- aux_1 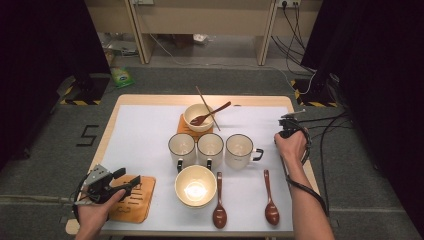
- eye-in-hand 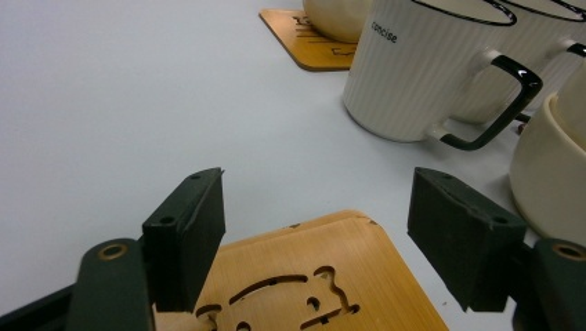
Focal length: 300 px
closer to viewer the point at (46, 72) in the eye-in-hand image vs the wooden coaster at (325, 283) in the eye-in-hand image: the wooden coaster at (325, 283) in the eye-in-hand image
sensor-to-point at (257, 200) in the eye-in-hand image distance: 17.3 centimeters
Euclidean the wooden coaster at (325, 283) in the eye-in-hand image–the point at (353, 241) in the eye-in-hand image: 2.8 centimeters
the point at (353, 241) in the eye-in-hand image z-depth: 15.4 centimeters
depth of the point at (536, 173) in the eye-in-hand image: 17.5 centimeters
